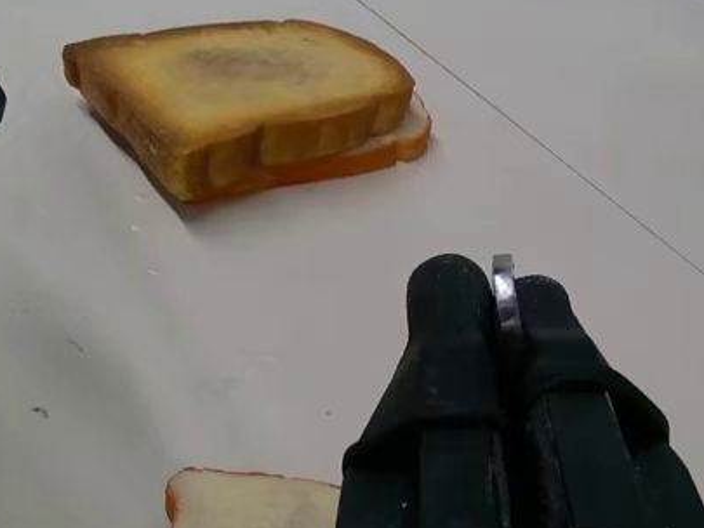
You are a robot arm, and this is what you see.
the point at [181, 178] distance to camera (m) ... 0.254
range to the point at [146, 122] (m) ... 0.266
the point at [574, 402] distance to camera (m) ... 0.068
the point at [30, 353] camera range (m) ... 0.210
